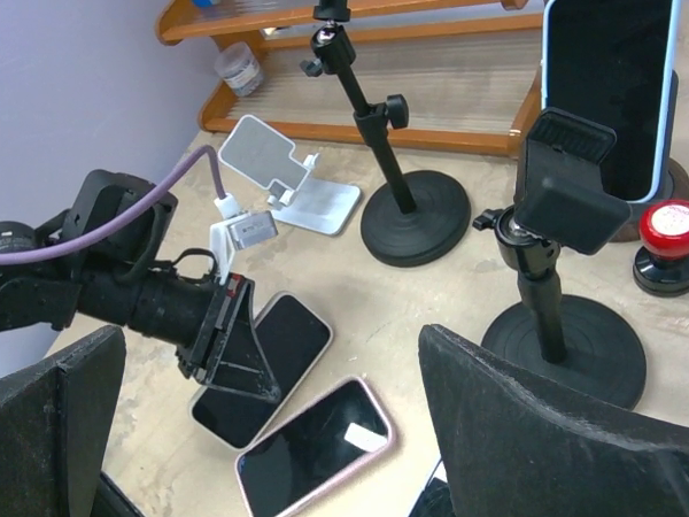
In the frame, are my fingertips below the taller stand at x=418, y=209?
Yes.
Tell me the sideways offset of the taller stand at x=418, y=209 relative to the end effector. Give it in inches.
5.6 in right.
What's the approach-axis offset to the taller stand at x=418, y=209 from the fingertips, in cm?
About 28.7 cm along the axis.
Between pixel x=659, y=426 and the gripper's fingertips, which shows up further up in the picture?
The gripper's fingertips are further up in the picture.
